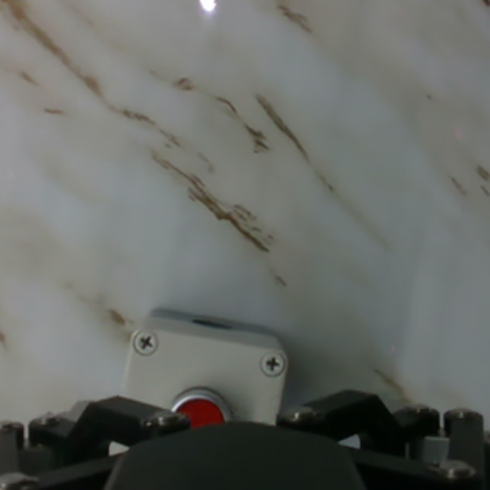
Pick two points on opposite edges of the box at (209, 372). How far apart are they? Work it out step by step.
Actual size: about 7.2 cm
Edges: (126, 358), (283, 386)
Size in pixels = sqrt((283 - 126)^2 + (386 - 358)^2) = 159 px
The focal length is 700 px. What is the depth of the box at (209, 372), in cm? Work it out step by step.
Distance = focal length * actual size / size in pixels = 700 * 7.2 / 159 = 31.7 cm
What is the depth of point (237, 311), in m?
0.405
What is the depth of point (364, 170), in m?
0.413
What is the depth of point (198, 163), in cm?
40.8
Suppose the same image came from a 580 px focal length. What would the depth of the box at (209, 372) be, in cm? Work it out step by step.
Distance = focal length * actual size / size in pixels = 580 * 7.2 / 159 = 26.3 cm
